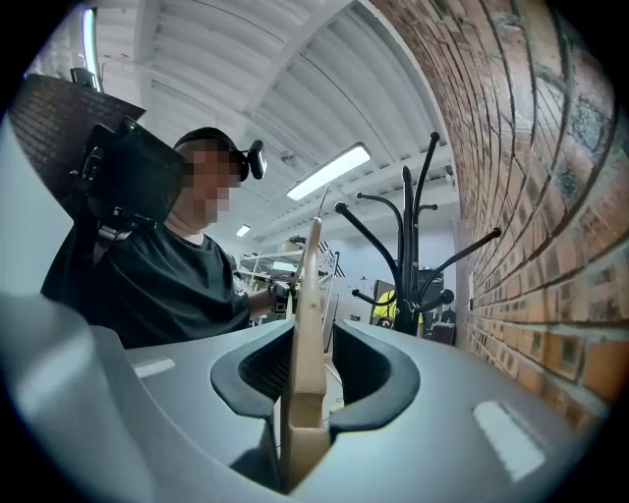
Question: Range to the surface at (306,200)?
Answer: It's 2.63 m away.

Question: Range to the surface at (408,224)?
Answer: It's 0.31 m away.

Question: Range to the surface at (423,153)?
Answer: It's 1.23 m away.

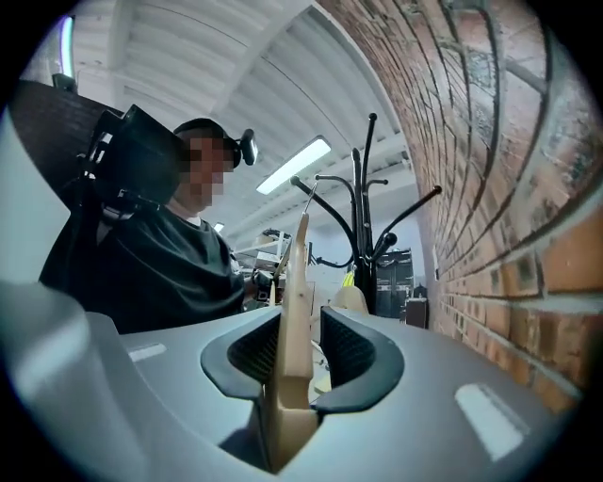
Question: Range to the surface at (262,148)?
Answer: It's 1.65 m away.

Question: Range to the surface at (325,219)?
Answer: It's 2.57 m away.

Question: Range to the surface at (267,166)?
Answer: It's 1.96 m away.

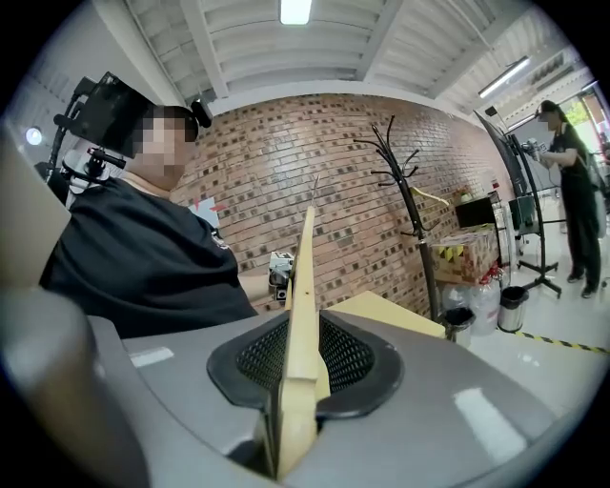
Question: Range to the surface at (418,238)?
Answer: It's 0.70 m away.

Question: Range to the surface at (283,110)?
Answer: It's 0.92 m away.

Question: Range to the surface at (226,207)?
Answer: It's 0.85 m away.

